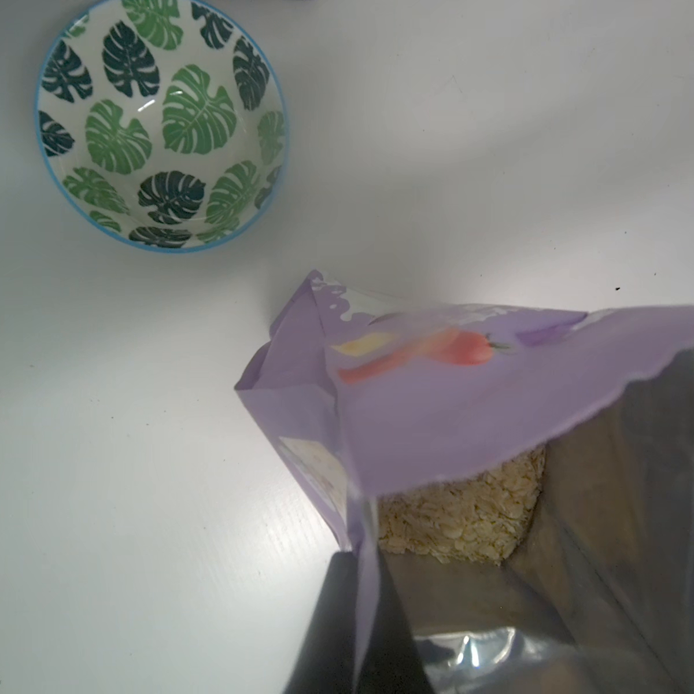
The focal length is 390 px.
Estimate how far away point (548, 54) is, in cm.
28.9
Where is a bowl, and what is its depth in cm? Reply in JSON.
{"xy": [161, 109], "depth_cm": 23.7}
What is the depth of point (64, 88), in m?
0.197
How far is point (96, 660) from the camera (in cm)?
25.6
